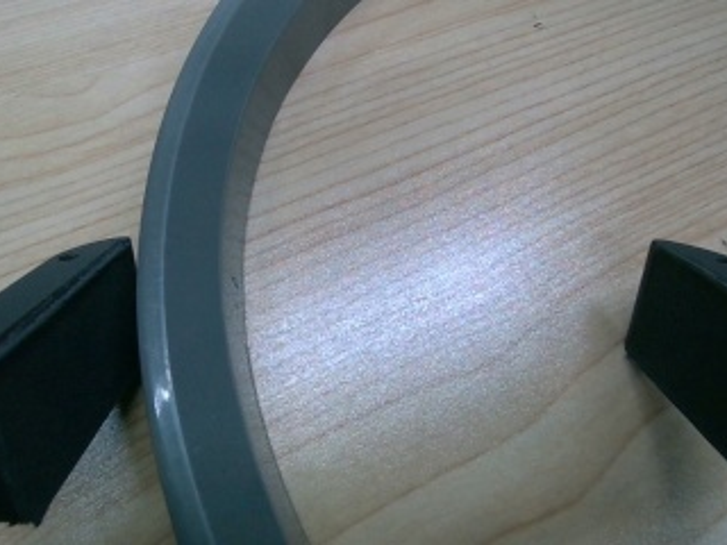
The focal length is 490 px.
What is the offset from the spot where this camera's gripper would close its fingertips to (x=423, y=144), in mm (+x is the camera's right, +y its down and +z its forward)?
(5, -32, 3)

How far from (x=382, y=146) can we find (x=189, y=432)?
2.92 inches

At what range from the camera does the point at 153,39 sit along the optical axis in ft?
0.408

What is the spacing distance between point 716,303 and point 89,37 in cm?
14.7

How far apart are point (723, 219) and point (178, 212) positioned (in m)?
0.115

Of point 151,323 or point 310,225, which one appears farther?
point 310,225

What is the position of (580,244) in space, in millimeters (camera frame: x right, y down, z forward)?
(47, -6, 106)

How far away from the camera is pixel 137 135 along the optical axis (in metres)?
0.113

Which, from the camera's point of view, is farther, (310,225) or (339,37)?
(339,37)

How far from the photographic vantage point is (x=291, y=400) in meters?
0.092

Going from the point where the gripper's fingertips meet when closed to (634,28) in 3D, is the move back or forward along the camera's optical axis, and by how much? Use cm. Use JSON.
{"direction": "forward", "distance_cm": 2.0}

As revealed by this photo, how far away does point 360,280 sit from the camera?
10.1 cm

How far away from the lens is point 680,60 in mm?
128

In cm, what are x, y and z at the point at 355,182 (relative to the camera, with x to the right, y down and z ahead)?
(-0.2, -2.0, 11.0)

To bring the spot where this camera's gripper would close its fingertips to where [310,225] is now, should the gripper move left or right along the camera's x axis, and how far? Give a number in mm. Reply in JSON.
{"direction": "left", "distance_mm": 20}

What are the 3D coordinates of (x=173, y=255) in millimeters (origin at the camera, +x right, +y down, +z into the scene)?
(-31, -3, 79)

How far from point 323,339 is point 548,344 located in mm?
44

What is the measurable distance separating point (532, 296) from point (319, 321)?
4.4 centimetres

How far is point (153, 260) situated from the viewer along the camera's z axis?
78mm

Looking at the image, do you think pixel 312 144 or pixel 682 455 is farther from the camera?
pixel 312 144

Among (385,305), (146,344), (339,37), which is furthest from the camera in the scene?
(339,37)

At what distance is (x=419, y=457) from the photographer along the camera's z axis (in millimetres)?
89

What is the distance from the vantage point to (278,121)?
0.380 feet

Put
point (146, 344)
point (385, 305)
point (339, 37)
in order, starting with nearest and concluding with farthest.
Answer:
point (146, 344), point (385, 305), point (339, 37)

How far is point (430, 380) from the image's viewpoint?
0.094 m

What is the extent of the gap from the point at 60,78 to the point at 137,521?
4.06 inches

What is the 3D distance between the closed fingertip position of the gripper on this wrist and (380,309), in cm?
1.5
